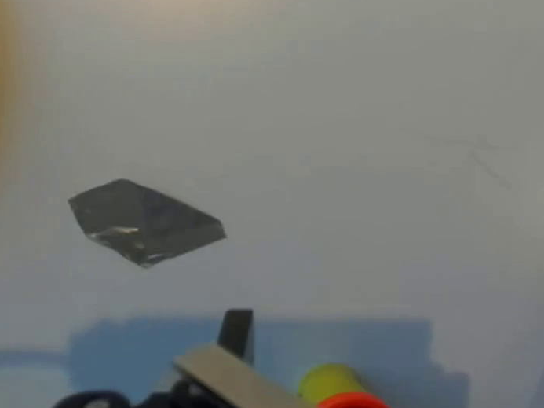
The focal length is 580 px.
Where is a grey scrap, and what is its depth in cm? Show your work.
Location: (139, 222)
Edges: (77, 195), (193, 249)
Apparent size = sqrt((193 - 77)^2 + (249 - 195)^2) = 128 px
Actual size: about 6.2 cm
Depth = focal length * actual size / apparent size = 580 * 6.2 / 128 = 28.1 cm
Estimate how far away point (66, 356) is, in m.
0.30
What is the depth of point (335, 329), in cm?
31.8
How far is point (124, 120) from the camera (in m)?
0.28
